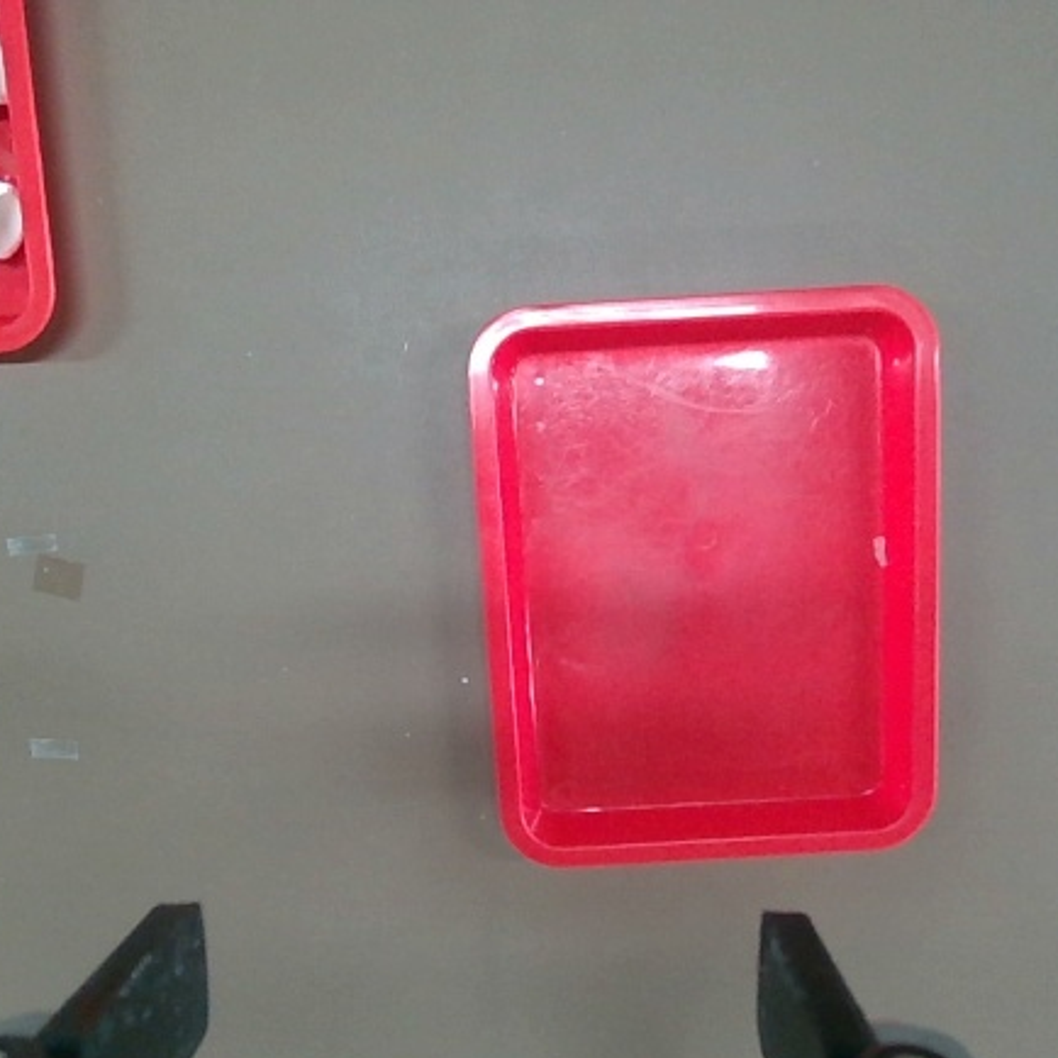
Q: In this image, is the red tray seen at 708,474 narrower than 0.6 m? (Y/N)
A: Y.
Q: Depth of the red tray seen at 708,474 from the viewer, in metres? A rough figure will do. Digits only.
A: 0.56
